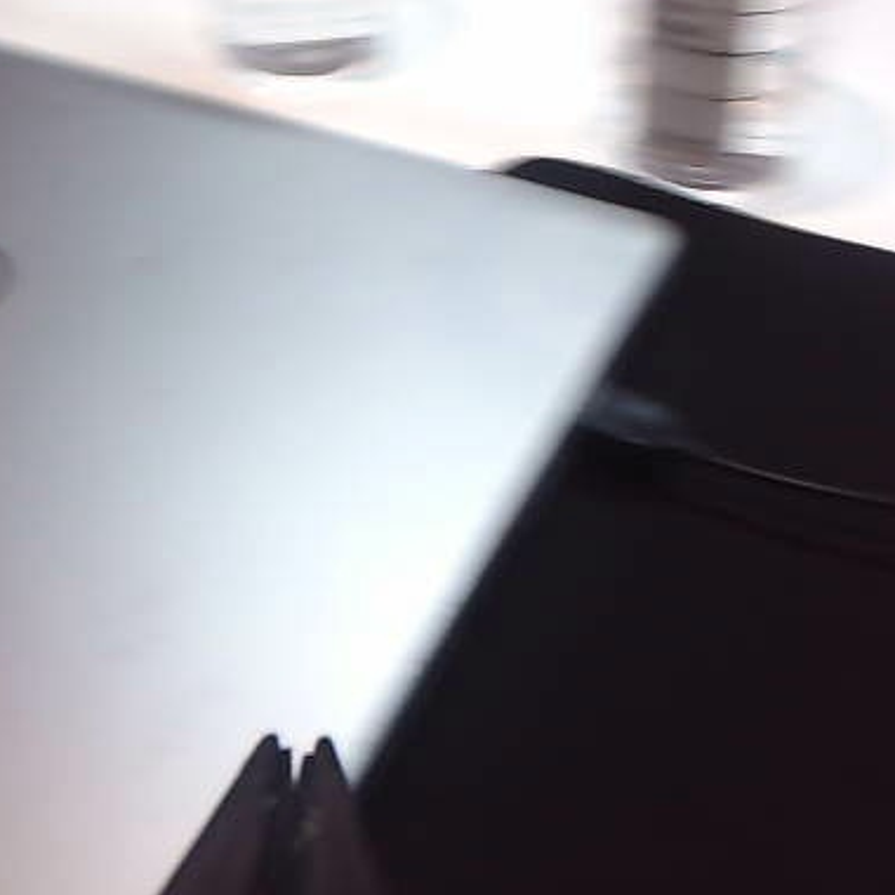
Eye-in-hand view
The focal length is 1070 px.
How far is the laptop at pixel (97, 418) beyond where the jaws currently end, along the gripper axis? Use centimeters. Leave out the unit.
13.2
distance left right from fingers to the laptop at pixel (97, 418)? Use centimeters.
left by 6.1
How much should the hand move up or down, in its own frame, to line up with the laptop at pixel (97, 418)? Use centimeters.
down by 5.1
